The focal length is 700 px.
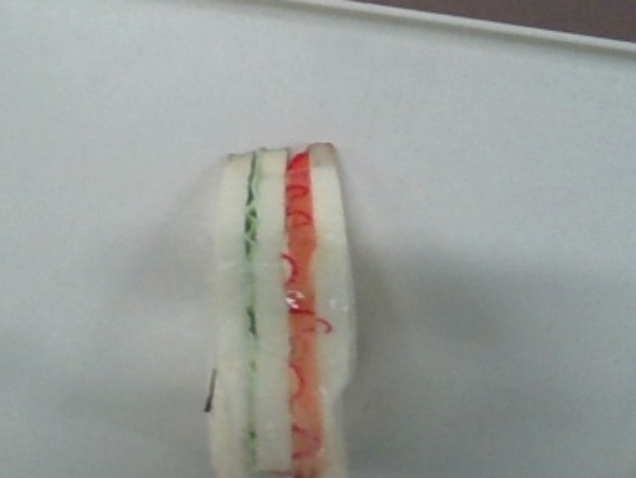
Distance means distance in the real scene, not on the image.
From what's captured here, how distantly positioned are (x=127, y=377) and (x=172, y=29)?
156 millimetres

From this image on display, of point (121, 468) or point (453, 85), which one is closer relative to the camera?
point (453, 85)

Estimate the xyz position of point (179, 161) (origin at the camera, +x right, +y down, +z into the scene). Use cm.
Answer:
(-6.0, -3.3, 30.2)

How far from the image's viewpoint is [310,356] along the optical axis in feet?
0.813

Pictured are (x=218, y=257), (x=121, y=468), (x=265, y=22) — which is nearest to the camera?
(x=218, y=257)

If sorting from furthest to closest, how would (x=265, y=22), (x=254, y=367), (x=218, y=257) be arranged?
(x=265, y=22), (x=218, y=257), (x=254, y=367)

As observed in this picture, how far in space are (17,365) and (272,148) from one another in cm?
15.7

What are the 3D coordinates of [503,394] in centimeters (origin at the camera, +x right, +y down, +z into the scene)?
(8.6, 7.2, 32.7)

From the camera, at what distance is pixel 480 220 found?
312mm

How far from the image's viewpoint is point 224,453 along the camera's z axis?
9.54 inches

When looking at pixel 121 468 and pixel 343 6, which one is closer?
pixel 343 6

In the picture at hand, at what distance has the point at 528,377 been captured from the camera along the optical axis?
0.326 m

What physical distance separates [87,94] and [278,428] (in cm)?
16.3

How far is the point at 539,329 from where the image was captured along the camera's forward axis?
32.2 cm

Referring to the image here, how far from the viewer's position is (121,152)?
11.83 inches

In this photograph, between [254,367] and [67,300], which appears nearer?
[254,367]

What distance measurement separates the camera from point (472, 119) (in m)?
0.304

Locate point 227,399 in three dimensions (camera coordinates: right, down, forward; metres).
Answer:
(-0.032, 0.058, 0.246)

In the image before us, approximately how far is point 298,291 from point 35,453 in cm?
16.8

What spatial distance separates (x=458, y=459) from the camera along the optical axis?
333 millimetres

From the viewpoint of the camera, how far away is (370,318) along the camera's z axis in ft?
1.044

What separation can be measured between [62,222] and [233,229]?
3.33 inches

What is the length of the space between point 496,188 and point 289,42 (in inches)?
4.25
